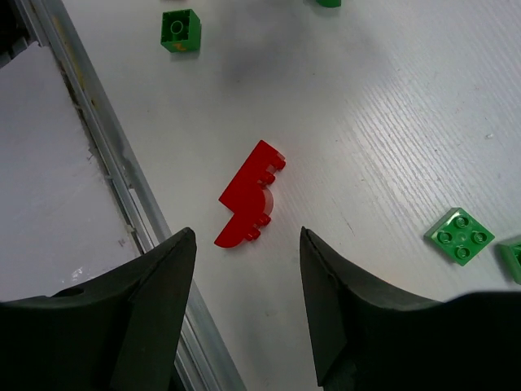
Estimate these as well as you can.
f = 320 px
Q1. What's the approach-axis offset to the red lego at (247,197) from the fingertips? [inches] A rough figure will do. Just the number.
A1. 4

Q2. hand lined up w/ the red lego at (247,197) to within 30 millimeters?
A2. nope

